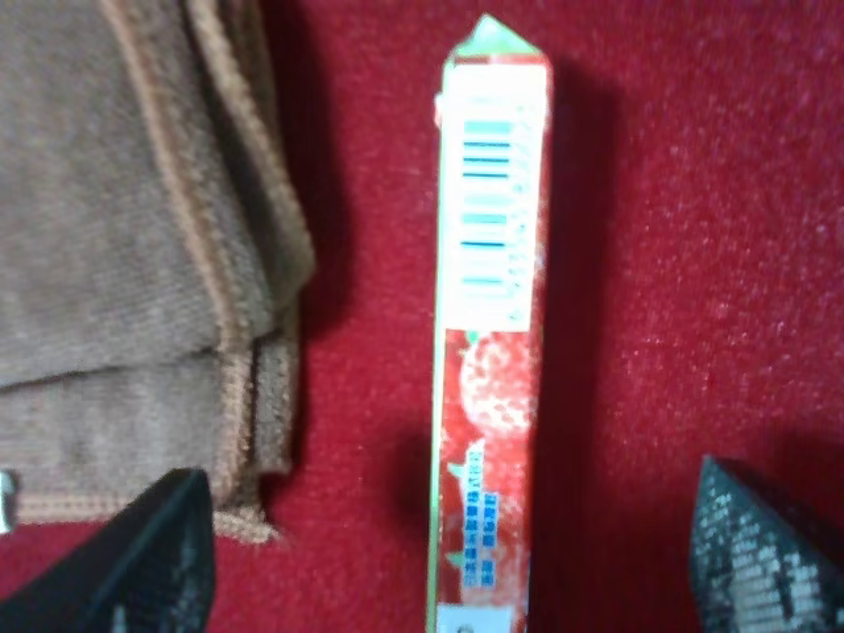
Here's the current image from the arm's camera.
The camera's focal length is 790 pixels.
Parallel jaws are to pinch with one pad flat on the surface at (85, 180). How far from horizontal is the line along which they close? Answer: Approximately 85 deg
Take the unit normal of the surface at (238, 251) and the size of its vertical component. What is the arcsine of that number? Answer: Approximately 44 deg
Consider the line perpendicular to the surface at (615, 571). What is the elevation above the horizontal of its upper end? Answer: Approximately 90 deg
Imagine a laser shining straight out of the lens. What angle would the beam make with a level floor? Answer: Approximately 75 deg
